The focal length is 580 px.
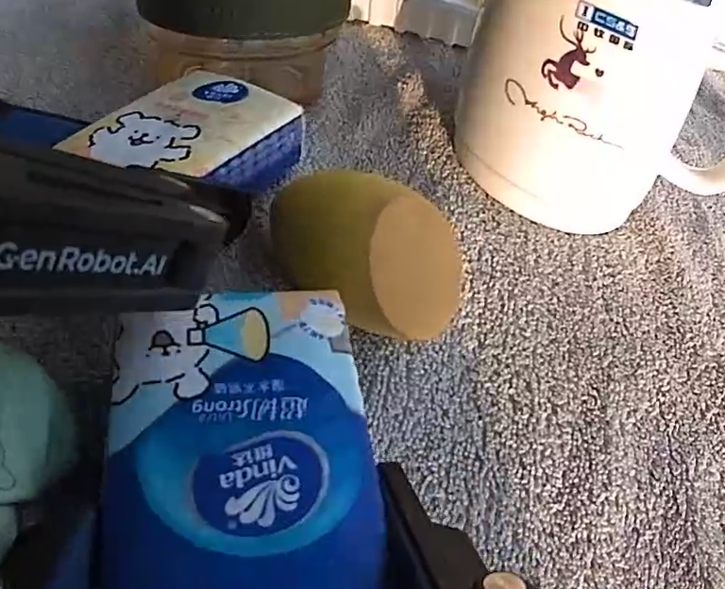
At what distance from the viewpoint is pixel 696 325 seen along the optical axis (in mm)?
189

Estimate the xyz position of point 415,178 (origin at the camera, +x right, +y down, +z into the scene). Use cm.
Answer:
(2.1, -4.3, 21.4)

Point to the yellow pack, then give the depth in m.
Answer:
(183, 132), 0.165 m

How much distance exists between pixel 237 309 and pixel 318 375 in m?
0.023

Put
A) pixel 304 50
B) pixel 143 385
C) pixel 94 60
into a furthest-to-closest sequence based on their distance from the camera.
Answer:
pixel 94 60 > pixel 304 50 > pixel 143 385

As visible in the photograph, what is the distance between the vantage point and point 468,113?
0.689 feet

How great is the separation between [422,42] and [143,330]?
254 mm

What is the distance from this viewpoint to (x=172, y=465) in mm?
94

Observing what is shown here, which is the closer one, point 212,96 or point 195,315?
point 195,315

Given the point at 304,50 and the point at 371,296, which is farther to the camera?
the point at 304,50

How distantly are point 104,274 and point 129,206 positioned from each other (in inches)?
0.44

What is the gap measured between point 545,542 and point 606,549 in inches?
0.72

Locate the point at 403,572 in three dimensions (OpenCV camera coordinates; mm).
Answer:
(8, 45, 87)

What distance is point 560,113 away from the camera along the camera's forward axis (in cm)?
17.8

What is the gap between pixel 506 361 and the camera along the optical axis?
6.42 inches

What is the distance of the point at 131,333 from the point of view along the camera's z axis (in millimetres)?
113

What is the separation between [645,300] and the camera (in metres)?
0.194

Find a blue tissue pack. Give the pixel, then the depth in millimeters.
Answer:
(240, 429), 101 millimeters

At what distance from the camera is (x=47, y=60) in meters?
0.241
